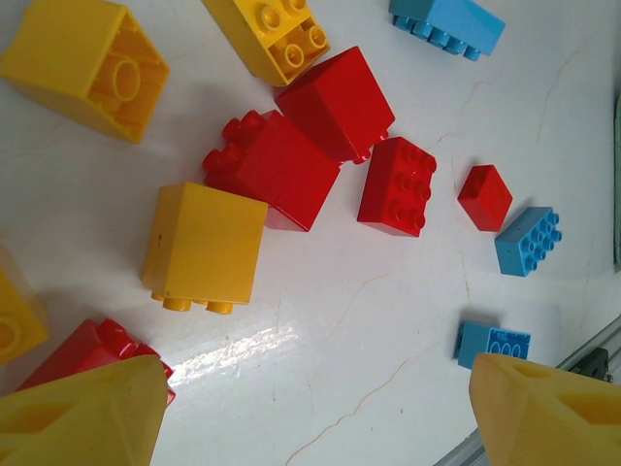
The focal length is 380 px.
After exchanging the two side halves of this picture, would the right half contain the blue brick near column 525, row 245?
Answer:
no
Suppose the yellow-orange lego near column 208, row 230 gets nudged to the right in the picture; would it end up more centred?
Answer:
yes
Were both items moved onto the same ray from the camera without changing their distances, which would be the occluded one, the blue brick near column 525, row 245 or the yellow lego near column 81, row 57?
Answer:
the blue brick
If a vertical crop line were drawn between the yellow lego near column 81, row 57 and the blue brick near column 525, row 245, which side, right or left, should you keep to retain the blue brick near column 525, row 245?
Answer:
right
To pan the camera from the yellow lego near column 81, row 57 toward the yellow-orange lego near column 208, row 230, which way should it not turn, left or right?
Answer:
left
